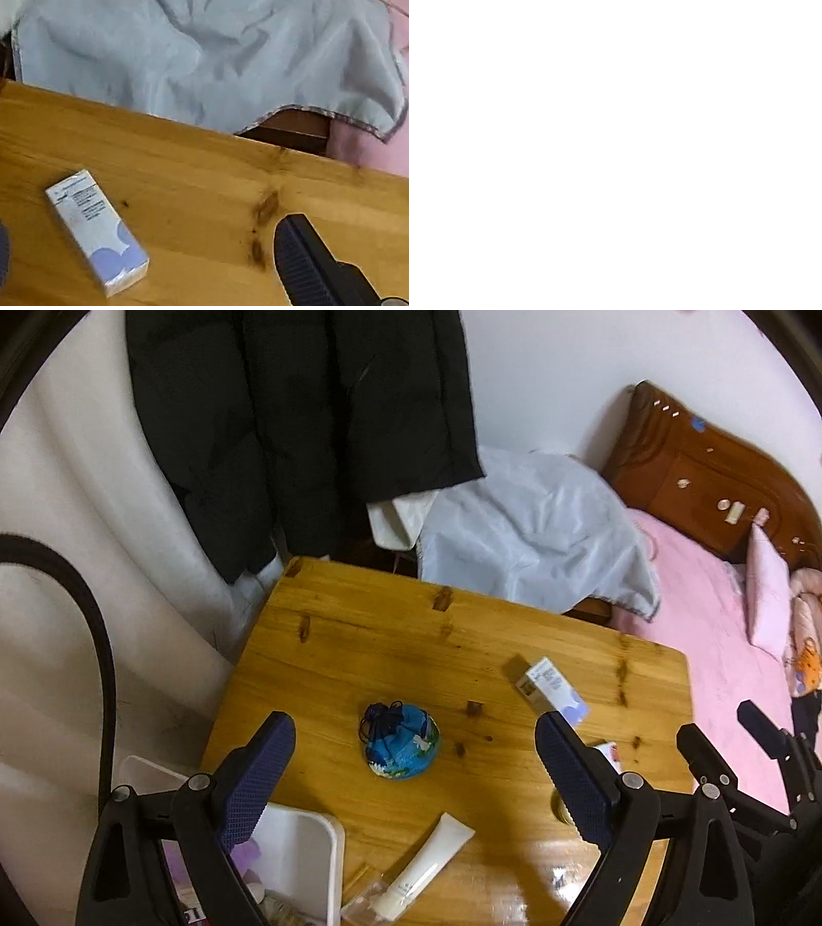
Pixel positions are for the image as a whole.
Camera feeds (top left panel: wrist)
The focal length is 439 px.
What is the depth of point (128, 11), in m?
0.598
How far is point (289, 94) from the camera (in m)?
0.565
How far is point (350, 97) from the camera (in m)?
0.566
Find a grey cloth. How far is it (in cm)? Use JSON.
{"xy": [207, 8], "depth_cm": 58.9}
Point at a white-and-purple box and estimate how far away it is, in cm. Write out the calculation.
Pixel: (97, 231)
Edges: (76, 245), (120, 217)
Size in the image = √((120 − 76)² + (245 − 217)²) = 52 px
Actual size ≈ 3.6 cm
Distance from the camera = focal length × actual size ÷ size in the image = 439 × 3.6 ÷ 52 = 30.4 cm
